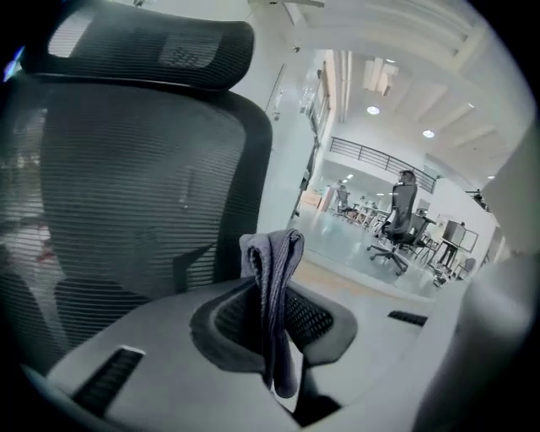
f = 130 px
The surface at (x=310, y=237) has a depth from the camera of 1.611m.
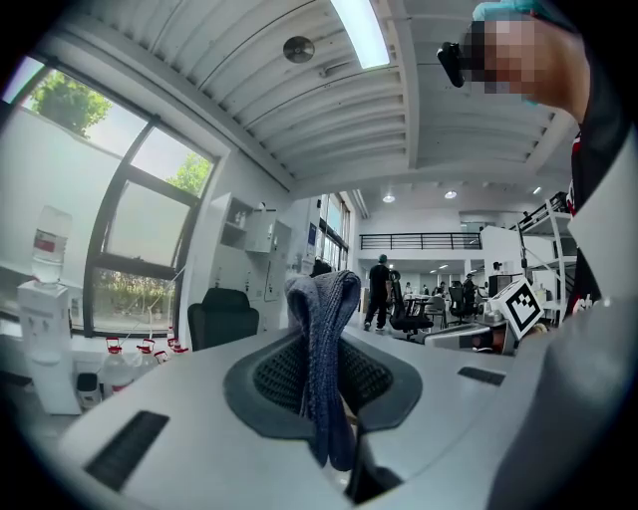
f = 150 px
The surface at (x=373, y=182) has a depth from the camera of 1.973m.
